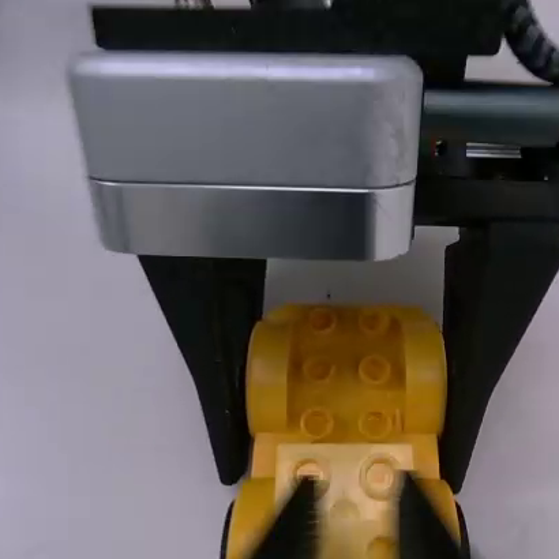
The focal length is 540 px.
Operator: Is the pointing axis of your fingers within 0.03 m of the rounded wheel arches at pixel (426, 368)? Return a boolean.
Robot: True
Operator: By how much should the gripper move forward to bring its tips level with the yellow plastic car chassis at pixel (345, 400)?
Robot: 4.4 cm
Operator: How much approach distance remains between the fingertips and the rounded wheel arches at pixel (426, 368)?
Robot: 4.6 cm
